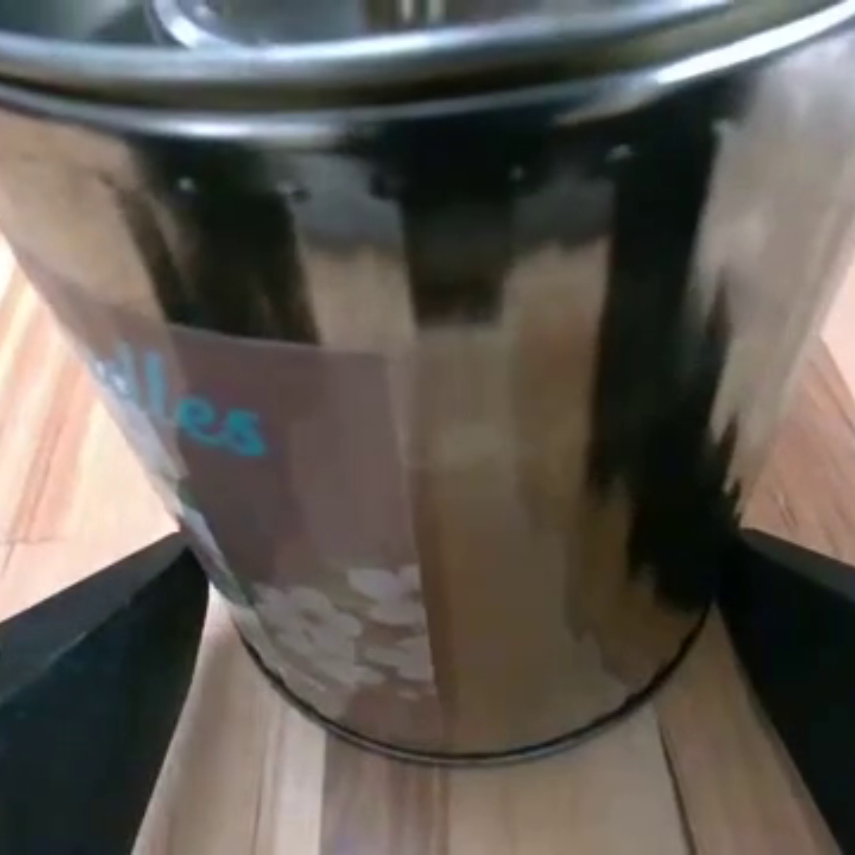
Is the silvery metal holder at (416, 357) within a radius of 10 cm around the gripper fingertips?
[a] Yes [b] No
[a] Yes

